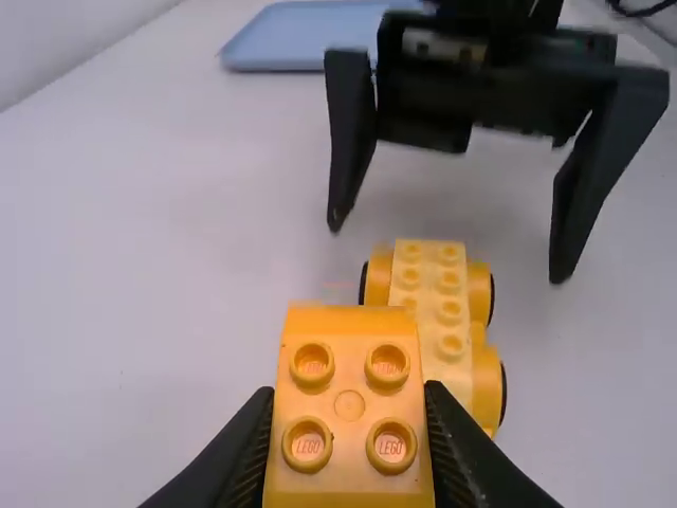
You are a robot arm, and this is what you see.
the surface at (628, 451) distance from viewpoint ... 6.3 inches
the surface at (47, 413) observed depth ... 7.0 inches
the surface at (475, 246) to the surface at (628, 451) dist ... 4.9 inches
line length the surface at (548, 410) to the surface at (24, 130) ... 18.4 inches
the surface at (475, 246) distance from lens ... 9.7 inches
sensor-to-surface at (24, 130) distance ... 14.8 inches
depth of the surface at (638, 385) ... 7.0 inches
